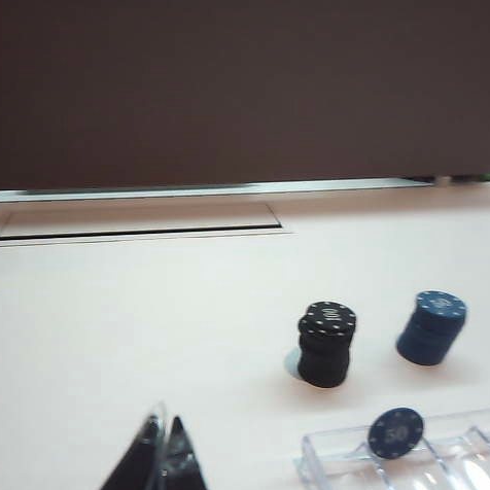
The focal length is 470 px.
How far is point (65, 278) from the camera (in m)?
0.506
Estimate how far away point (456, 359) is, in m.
0.397
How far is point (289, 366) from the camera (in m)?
0.386
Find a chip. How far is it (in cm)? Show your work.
Location: (395, 432)
Edge pixels: (374, 454), (416, 412)
Span in pixels = √((416 − 374)² + (454 − 412)²) = 59 px
Real span ≈ 3.7 cm
Depth = focal length × real span / span in pixels = 470 × 3.7 / 59 = 29.5 cm
